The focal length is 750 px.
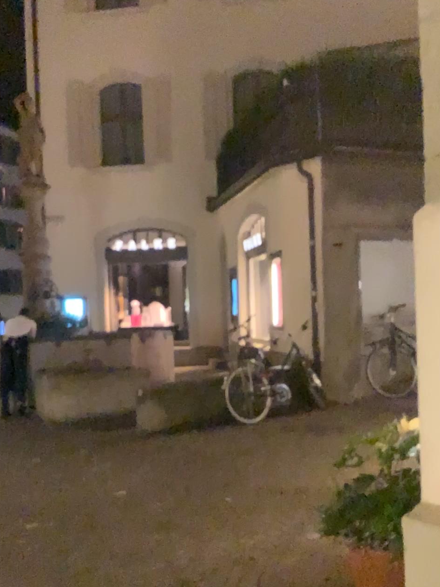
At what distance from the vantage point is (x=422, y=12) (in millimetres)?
3039

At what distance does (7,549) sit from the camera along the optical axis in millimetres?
4844

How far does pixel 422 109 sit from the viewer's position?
3.03 metres

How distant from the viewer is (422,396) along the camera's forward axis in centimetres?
303

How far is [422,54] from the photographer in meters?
3.04

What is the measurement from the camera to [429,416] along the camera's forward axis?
298cm

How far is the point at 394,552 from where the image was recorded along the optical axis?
127 inches

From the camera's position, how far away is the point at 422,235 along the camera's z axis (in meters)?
3.00

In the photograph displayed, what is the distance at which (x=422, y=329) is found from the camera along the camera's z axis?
3.01 m
